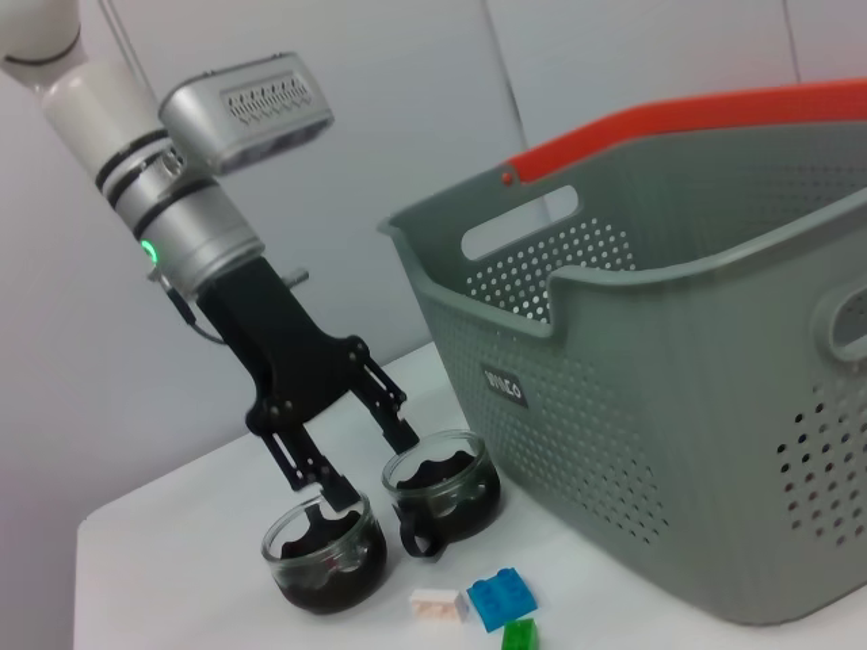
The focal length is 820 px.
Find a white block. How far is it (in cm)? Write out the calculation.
Location: (431, 603)
Endpoints: (410, 602), (467, 606)
Span in the image = √((467 − 410)² + (606 − 602)²) = 57 px
Actual span ≈ 3.5 cm
Distance = focal length × actual span ÷ span in the image = 820 × 3.5 ÷ 57 = 50.4 cm
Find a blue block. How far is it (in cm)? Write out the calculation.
Location: (501, 599)
Endpoints: (477, 609), (526, 585)
Span in the image = √((526 − 477)² + (609 − 585)²) = 55 px
Actual span ≈ 3.1 cm
Distance = focal length × actual span ÷ span in the image = 820 × 3.1 ÷ 55 = 46.2 cm
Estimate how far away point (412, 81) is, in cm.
86.5
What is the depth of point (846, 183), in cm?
52.6
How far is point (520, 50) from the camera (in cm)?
85.3
